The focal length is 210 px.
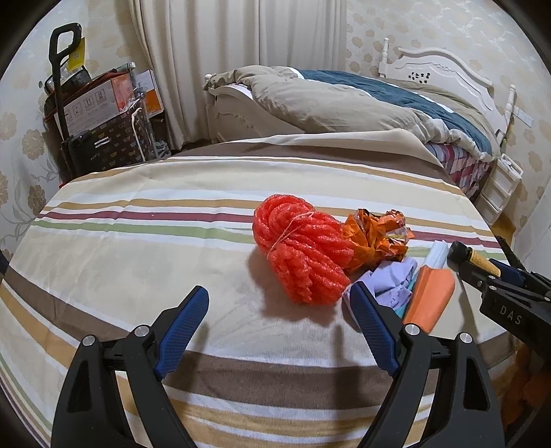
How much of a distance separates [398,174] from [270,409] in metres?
0.30

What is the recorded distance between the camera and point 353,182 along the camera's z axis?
0.23 m

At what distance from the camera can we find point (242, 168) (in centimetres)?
24.8

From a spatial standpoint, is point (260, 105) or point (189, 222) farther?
point (260, 105)

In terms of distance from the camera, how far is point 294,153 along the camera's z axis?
10.63 inches

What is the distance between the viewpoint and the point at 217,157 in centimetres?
26.8

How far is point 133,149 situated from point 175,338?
0.98m

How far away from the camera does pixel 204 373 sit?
0.10 m

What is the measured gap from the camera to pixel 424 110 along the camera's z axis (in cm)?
41.0

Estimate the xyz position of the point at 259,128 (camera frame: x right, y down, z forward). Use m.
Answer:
(-0.063, -0.378, 0.708)

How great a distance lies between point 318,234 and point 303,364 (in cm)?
7.9

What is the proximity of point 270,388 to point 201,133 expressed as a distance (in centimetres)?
190.6

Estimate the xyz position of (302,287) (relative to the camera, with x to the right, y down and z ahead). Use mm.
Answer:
(14, 31, 116)

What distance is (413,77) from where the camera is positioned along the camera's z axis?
1.40 metres

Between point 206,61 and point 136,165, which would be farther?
point 206,61

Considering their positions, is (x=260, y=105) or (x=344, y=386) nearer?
(x=344, y=386)

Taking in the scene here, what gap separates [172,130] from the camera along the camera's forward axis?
1430 millimetres

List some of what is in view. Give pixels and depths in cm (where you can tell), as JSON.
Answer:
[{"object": "crumpled orange wrapper", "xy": [375, 238], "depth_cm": 13.9}, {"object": "trolley", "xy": [100, 121]}, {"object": "white roll", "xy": [439, 253], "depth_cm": 14.9}, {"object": "folded orange paper", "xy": [430, 296], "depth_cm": 11.5}]
